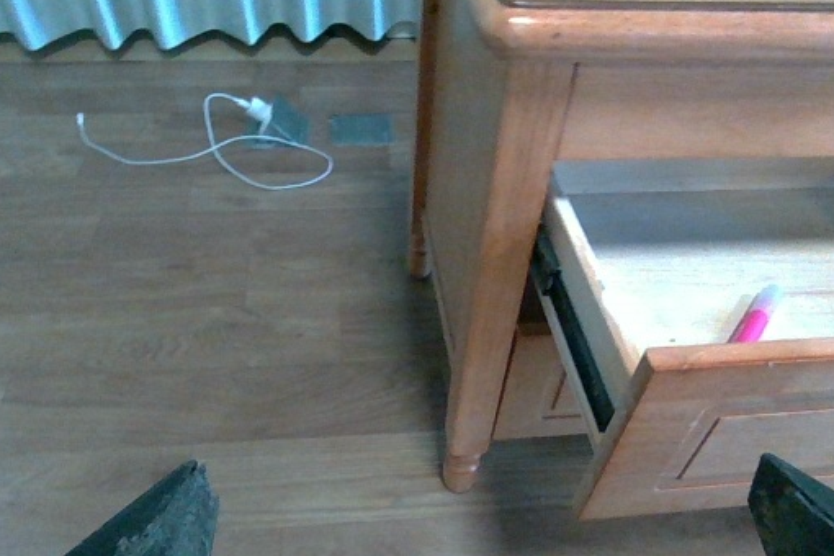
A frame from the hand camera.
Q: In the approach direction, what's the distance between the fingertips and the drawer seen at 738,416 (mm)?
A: 185 millimetres along the approach axis.
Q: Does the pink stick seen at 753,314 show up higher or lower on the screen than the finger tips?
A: In the picture, the pink stick seen at 753,314 appears higher than the finger tips.
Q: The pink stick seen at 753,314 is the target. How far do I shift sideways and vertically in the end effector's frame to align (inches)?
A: It's 9.2 inches right and 5.4 inches down.
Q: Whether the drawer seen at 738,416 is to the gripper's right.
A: yes
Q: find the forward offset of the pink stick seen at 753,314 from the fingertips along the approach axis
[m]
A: Roughly 0.334 metres.
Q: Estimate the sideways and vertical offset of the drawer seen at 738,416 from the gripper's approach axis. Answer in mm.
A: Go 153 millimetres right and 119 millimetres down.
